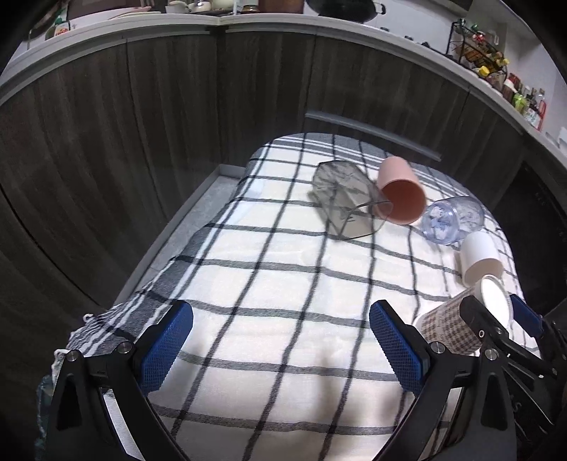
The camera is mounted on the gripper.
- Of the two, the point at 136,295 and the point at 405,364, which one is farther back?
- the point at 136,295
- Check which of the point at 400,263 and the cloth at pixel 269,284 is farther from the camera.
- the point at 400,263
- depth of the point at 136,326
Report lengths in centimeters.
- 14cm
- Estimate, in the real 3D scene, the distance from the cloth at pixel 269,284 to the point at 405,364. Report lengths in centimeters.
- 16cm
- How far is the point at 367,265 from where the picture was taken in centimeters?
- 23cm
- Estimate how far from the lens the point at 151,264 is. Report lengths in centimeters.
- 73cm
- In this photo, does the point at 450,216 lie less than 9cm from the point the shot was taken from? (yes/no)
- no
